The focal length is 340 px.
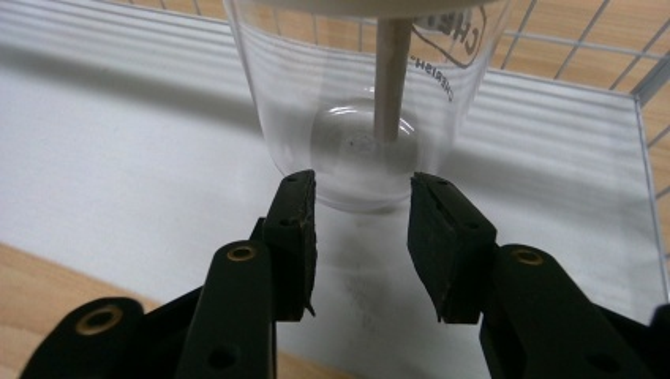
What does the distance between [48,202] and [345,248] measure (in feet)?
0.408

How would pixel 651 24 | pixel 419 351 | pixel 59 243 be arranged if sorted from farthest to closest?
pixel 651 24 > pixel 59 243 > pixel 419 351

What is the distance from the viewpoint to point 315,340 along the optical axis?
10.9 centimetres

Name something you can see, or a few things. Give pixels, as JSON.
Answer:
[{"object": "wooden stick", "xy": [391, 71]}, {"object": "clear plastic cup", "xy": [356, 103]}]

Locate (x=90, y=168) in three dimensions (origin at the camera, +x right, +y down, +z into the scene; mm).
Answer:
(-106, -9, 149)

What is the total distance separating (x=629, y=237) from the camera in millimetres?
123

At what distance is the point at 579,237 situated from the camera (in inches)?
4.87

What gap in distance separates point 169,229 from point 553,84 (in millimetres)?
186

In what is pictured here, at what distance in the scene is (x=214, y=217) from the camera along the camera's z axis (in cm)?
13.4

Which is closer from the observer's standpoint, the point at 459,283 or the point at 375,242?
the point at 459,283

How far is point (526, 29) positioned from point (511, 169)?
130 millimetres

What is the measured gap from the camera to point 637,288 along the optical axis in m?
0.114

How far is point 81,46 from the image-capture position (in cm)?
19.5

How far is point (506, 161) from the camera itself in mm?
142

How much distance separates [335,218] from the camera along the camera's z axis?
0.124m

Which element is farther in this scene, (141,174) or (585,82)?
(585,82)

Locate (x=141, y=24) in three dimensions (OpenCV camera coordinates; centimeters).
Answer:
(-11.5, -9.9, 20.4)

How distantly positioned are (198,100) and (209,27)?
6.0 centimetres
